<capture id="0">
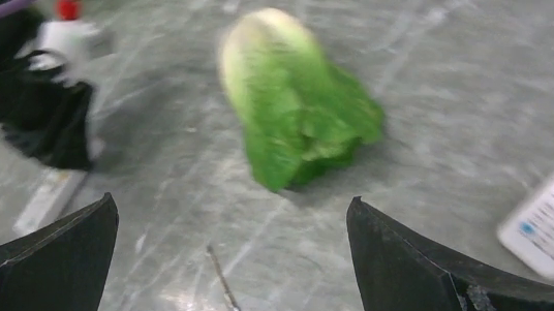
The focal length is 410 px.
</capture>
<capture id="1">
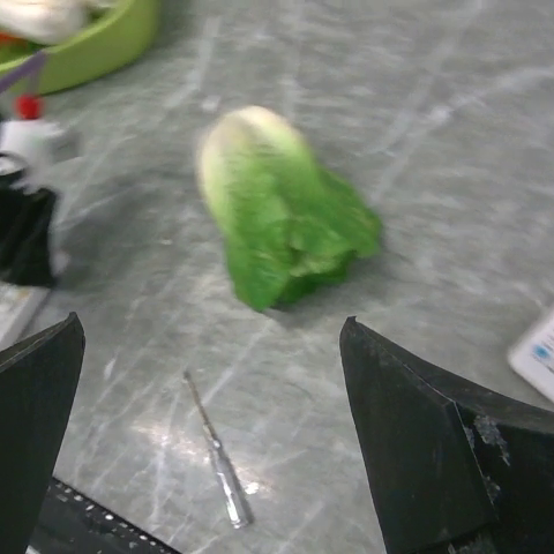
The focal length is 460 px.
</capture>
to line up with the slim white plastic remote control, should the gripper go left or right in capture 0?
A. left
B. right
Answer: B.
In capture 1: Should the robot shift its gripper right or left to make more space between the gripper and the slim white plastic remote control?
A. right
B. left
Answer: B.
